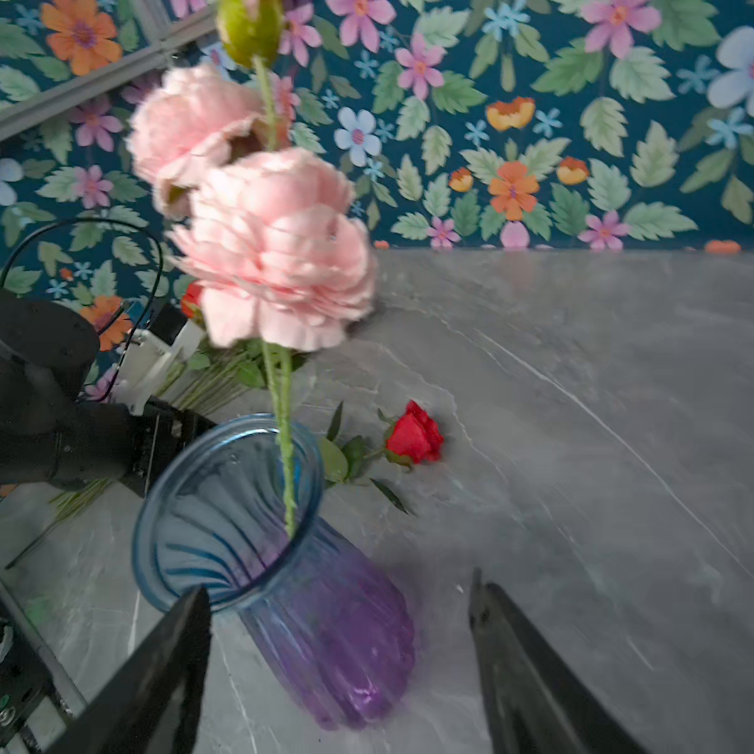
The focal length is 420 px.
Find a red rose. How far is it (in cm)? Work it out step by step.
Location: (413, 441)
Opposite edges: (396, 422), (439, 450)
Span in the image = sqrt((439 - 396)^2 + (450 - 422)^2) = 51 px
Physical span: about 5.0 cm
Distance from the camera = focal length * physical span / span in the image = 420 * 5.0 / 51 = 41.2 cm
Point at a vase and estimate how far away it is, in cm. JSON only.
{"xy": [271, 572], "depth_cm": 17.0}
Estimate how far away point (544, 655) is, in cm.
6.7
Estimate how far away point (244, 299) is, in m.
0.141
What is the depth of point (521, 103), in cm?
55.8
